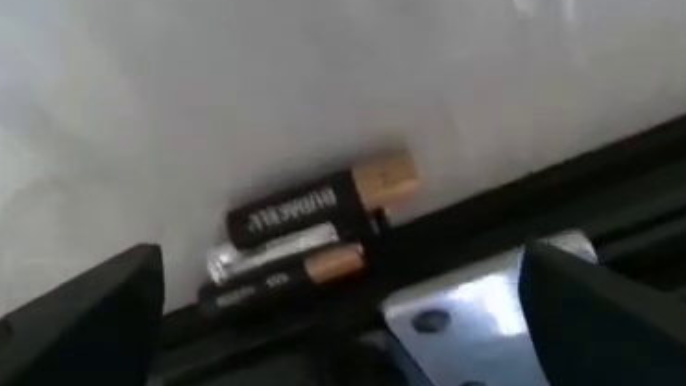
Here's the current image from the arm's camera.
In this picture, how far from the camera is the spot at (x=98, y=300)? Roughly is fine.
0.08 metres.
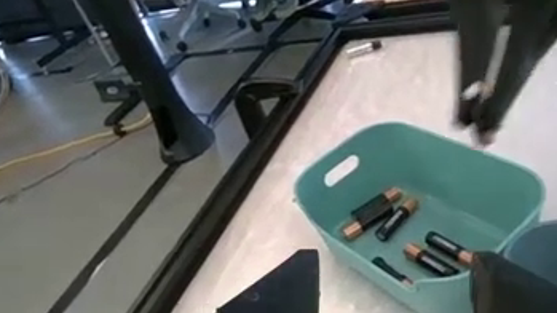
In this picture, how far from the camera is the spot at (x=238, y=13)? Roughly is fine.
3.58 metres.
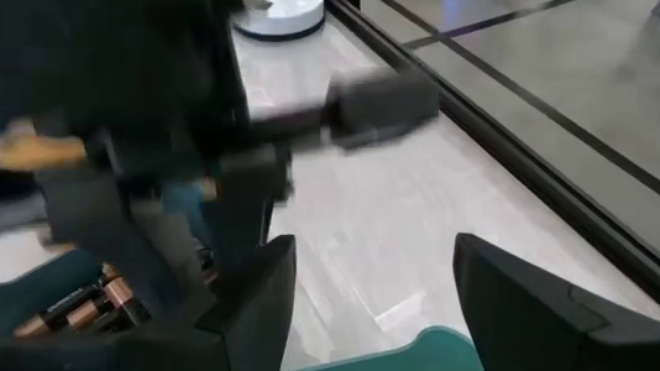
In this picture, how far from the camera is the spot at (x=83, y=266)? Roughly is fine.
0.27 metres.
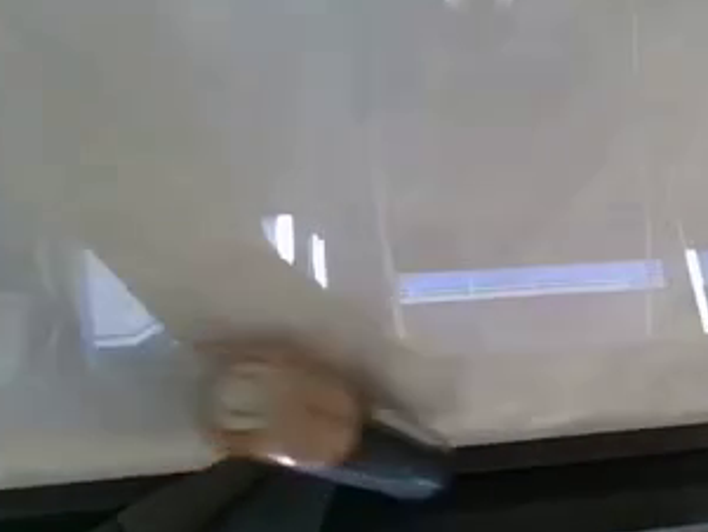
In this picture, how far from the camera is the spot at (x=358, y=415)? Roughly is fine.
0.10 metres.
